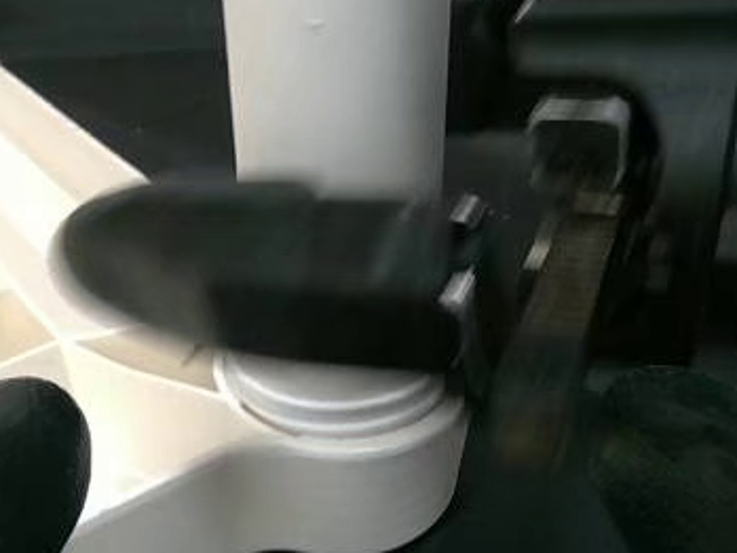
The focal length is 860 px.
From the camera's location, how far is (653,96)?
0.116 m

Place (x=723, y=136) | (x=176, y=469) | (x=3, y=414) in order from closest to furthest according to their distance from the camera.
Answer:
(x=3, y=414) < (x=723, y=136) < (x=176, y=469)

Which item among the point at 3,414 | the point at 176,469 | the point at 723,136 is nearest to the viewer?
the point at 3,414

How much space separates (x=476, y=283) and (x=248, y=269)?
28mm

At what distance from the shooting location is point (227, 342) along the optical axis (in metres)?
0.114

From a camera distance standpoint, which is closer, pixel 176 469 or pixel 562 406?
pixel 562 406

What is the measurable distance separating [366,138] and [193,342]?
4.0 cm

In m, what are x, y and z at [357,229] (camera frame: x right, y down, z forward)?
(-0.002, -0.006, 0.107)

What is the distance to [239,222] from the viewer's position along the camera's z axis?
0.112 m

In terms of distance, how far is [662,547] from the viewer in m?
0.084

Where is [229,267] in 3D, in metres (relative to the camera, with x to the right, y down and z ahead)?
(-0.018, -0.001, 0.109)

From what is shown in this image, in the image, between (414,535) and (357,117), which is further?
(414,535)

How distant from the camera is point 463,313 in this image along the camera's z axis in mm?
103

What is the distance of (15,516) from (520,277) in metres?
0.069

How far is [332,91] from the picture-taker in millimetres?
127

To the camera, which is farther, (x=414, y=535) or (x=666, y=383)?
(x=414, y=535)

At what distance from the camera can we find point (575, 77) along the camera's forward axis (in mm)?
123

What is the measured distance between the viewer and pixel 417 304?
0.102 meters

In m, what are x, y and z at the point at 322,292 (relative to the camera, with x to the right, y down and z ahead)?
(-0.006, 0.002, 0.105)

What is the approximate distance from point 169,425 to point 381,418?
45 millimetres

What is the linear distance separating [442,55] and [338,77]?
17mm

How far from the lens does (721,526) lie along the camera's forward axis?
0.076 meters

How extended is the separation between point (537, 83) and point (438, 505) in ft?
0.281
